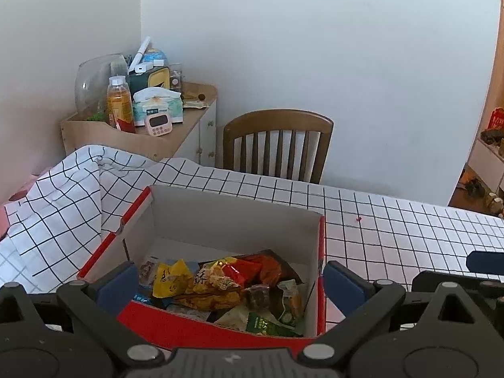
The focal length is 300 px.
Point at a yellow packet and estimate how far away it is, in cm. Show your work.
Location: (170, 279)
Opposite edges: (153, 282), (193, 275)
Size in pixels = sqrt((193 - 153)**2 + (282 - 275)**2) = 41 px
Physical size ~ 5.5 cm
Distance from the camera = focal length * physical size / size in pixels = 300 * 5.5 / 41 = 40.2 cm
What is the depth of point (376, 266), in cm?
47.7
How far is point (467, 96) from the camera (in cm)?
100.4
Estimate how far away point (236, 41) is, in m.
1.103
